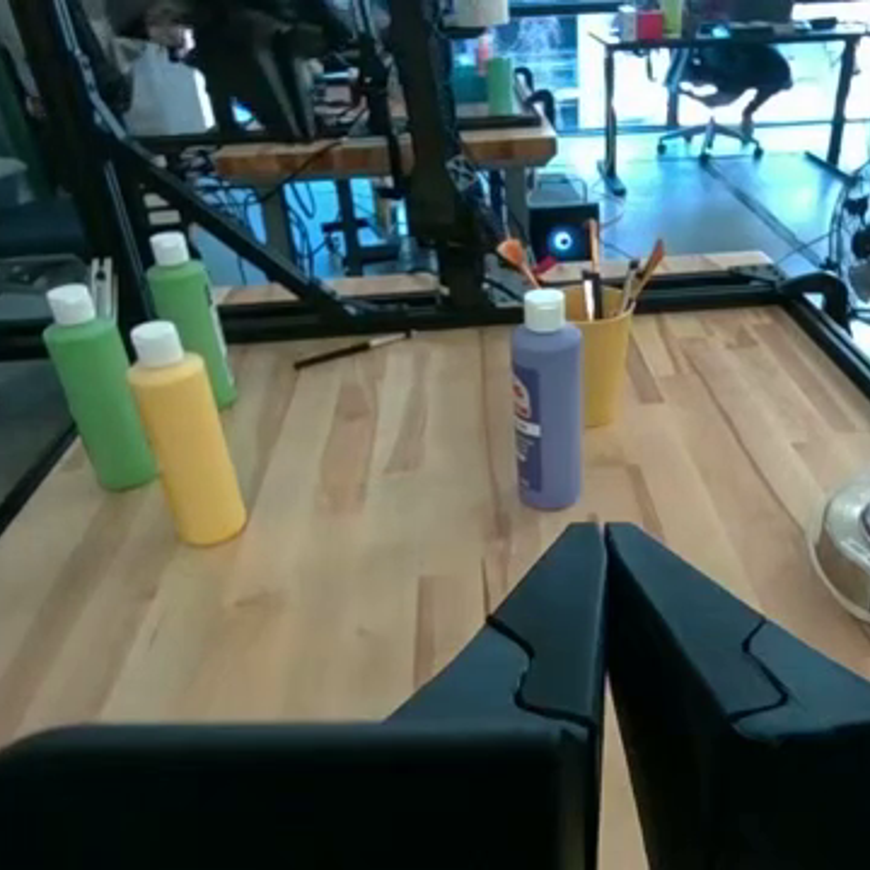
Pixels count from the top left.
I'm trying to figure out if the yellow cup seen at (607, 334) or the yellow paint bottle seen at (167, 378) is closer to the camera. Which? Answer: the yellow paint bottle
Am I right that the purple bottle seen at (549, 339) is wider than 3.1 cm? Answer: yes
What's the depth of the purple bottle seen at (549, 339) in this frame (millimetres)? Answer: 528 mm
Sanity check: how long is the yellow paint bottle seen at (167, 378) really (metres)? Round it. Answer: 0.16 m
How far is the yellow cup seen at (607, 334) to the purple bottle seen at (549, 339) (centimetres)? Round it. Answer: 12 cm
